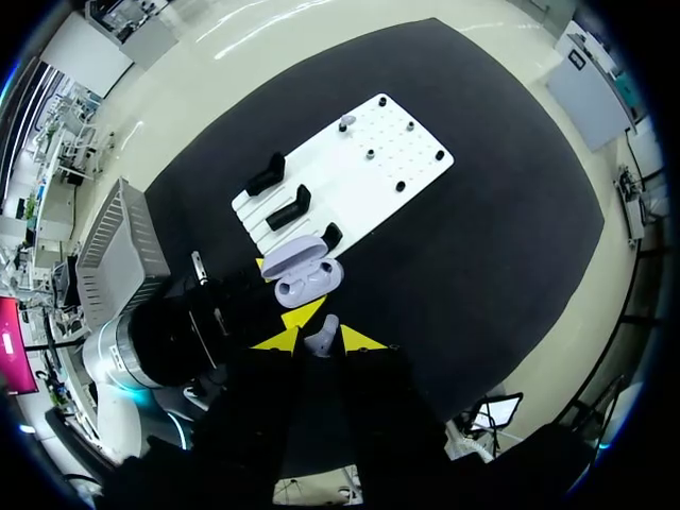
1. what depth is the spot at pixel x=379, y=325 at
It's roughly 27.0 cm from the lens.
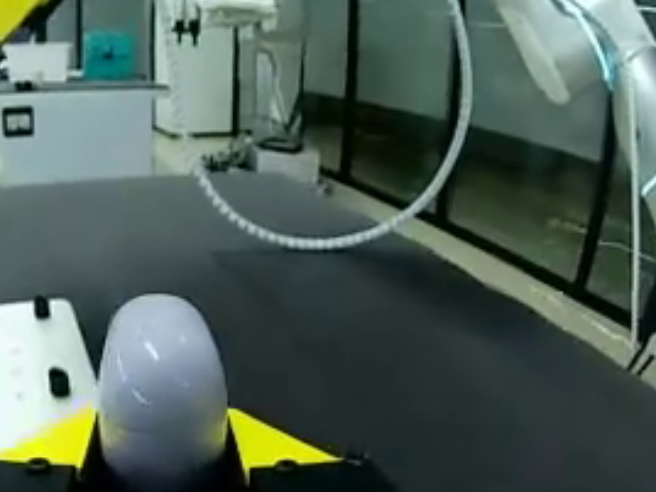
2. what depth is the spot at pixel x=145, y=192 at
It's roughly 57.8 cm from the lens.
